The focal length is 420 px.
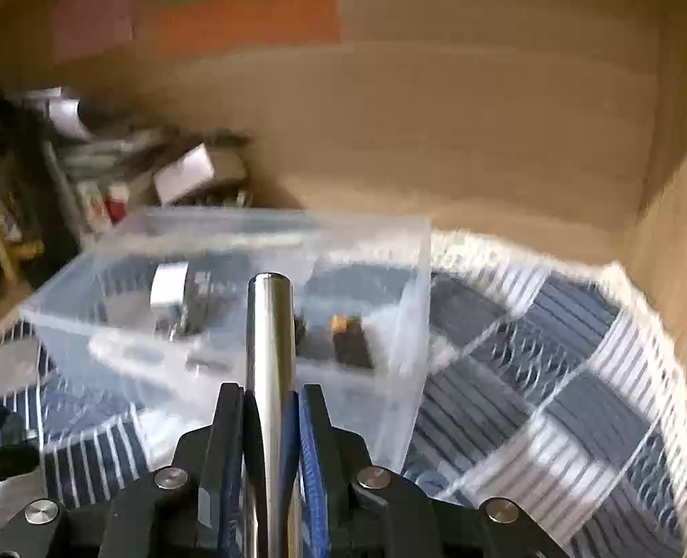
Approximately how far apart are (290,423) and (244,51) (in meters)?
0.387

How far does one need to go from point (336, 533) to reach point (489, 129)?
1.235ft

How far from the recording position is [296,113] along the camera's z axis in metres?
0.400

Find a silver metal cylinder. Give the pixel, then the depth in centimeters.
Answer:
(271, 390), 11.2 centimeters

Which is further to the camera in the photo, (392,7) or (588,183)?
(588,183)

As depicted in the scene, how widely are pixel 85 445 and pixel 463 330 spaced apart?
28.1 centimetres

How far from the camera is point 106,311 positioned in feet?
1.017

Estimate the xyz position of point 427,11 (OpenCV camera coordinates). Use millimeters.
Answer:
(85, -236, 316)

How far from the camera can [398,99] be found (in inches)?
14.56

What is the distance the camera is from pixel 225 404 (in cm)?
10.4

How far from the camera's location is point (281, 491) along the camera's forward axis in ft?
0.316

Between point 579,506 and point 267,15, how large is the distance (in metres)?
0.456

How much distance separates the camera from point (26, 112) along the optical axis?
0.306m

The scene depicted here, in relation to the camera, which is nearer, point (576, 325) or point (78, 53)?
point (576, 325)

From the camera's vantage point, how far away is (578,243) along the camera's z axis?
15.42 inches

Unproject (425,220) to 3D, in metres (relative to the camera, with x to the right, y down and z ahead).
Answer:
(0.060, -0.042, 0.301)

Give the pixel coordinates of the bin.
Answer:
(237, 309)

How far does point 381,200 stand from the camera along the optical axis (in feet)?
1.414

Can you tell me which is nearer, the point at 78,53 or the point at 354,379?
the point at 354,379
